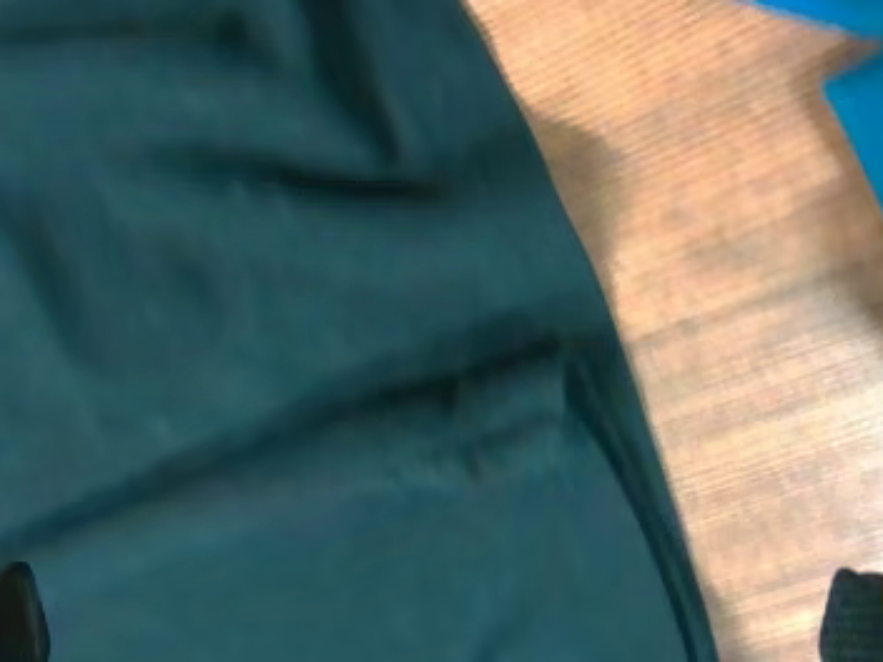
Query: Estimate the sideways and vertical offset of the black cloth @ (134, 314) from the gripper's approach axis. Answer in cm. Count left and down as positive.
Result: 8.7, 2.3
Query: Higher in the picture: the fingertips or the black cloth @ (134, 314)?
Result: the black cloth @ (134, 314)
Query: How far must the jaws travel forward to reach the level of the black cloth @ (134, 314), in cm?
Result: 12.8
